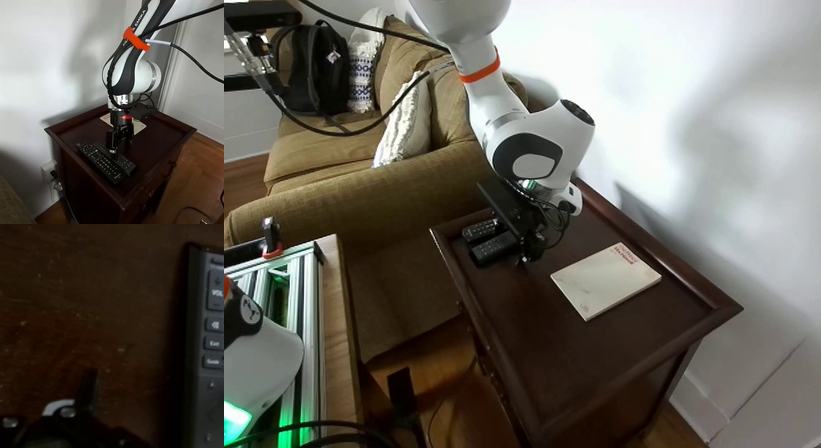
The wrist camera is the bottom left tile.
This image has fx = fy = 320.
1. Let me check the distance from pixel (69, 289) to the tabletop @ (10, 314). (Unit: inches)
Approx. 1.2 inches.
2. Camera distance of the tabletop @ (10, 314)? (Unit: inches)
Approx. 6.0 inches.
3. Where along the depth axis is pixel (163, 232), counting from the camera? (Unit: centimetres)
Approx. 17.0 centimetres.
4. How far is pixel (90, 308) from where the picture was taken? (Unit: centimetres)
Approx. 16.0 centimetres.
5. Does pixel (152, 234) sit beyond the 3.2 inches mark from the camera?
Yep.
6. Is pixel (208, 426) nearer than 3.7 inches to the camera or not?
Nope.
